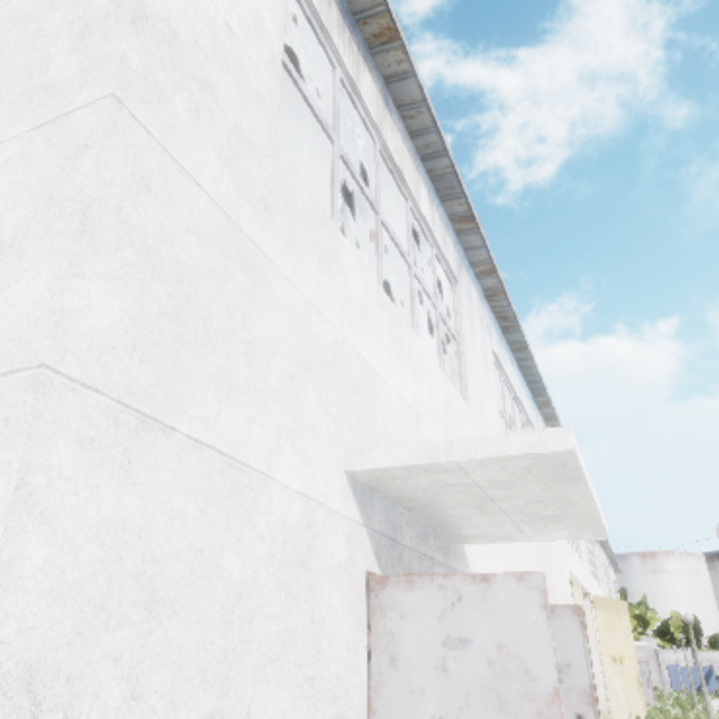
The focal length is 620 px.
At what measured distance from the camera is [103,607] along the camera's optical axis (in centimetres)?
217

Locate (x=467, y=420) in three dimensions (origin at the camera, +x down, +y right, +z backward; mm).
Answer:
(808, 1414, -8585)

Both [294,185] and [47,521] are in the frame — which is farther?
[294,185]

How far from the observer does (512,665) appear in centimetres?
393

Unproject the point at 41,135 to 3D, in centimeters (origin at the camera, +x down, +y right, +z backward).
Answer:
(-105, -149, -275)

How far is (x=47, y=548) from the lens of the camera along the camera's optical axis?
198 centimetres

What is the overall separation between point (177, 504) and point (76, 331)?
0.87 metres

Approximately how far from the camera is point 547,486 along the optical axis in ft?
15.4

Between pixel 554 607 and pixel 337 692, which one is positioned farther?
pixel 554 607

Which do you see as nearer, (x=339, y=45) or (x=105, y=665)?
(x=105, y=665)

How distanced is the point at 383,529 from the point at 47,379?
3.36m

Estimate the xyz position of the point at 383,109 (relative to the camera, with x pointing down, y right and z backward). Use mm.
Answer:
(-2945, 265, -7255)

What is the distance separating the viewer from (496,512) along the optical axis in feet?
18.1

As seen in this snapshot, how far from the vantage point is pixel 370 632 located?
14.1 ft

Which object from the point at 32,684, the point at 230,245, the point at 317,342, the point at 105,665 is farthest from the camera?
the point at 317,342

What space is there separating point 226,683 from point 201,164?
2547 mm

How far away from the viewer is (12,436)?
199 centimetres

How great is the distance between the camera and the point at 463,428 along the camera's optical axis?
27.1ft

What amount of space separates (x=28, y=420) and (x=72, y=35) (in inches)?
86.4

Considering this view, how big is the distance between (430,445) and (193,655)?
2106 millimetres

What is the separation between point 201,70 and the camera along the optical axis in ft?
11.2

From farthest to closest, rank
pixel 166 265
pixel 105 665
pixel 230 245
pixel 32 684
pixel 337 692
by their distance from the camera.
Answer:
pixel 337 692 → pixel 230 245 → pixel 166 265 → pixel 105 665 → pixel 32 684

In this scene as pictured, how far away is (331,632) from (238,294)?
2.10 m
